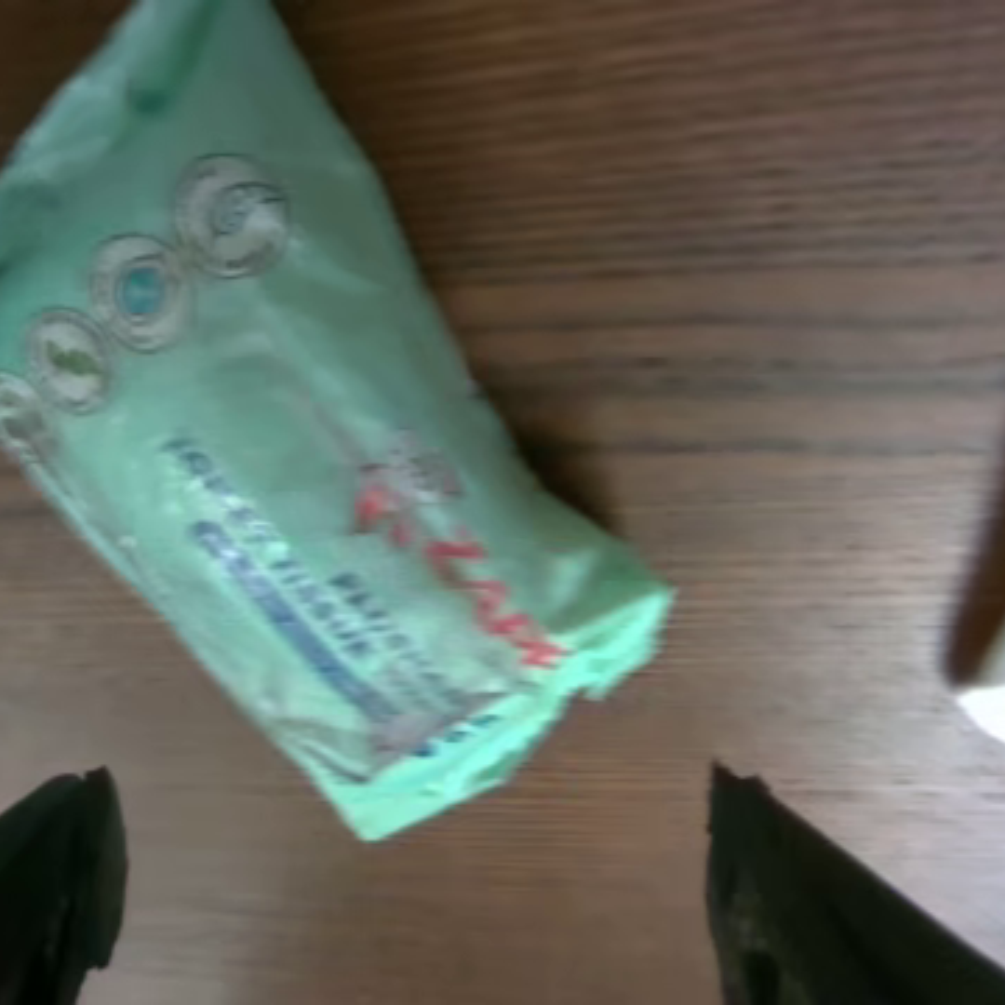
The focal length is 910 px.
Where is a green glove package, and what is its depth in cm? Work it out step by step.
Position in the image: (166, 319)
Endpoints: (32, 129), (576, 691)
Size in the image = sqrt((576 - 32)^2 + (691 - 129)^2) = 782 px
True size: about 10.4 cm
Depth = focal length * true size / size in the image = 910 * 10.4 / 782 = 12.1 cm
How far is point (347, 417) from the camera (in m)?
0.114
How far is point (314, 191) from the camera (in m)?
0.109
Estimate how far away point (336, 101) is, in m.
0.125
